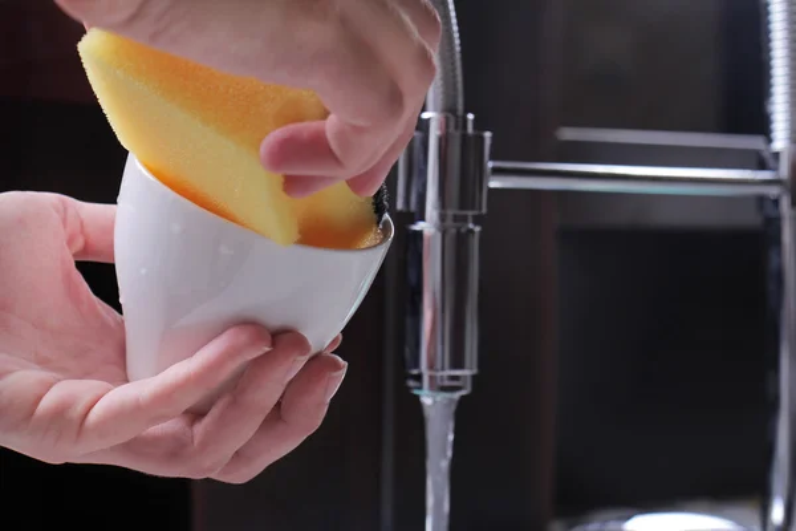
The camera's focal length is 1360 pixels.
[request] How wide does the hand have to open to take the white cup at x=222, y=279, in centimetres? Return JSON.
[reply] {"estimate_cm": 7.7}
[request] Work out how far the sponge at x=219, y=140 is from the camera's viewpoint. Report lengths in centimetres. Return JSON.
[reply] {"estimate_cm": 40.1}
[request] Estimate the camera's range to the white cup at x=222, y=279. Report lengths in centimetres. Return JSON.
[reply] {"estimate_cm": 41.7}
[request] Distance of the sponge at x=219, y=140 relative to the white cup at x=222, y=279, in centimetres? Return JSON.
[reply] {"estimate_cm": 4.4}
